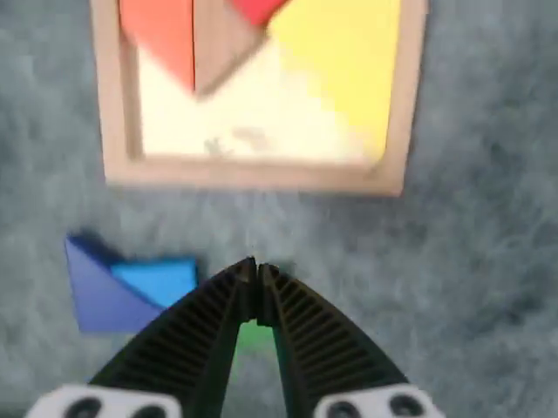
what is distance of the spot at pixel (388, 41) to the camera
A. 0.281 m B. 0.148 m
B.
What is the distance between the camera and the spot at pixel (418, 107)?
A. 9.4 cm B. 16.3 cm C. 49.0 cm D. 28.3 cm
B.
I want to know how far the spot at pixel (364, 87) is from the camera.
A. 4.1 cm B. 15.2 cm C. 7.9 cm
B.
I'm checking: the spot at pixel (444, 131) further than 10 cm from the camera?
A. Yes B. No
A.
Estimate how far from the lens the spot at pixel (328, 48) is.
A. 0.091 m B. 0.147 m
B.
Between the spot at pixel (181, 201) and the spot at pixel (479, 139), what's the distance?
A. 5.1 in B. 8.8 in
A.
